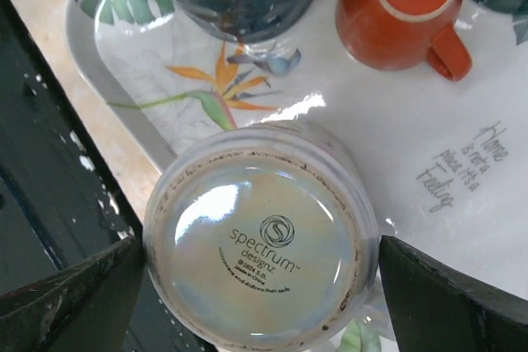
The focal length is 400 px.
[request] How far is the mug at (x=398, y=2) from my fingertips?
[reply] About 124 mm.
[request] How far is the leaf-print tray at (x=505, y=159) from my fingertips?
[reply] About 173 mm.
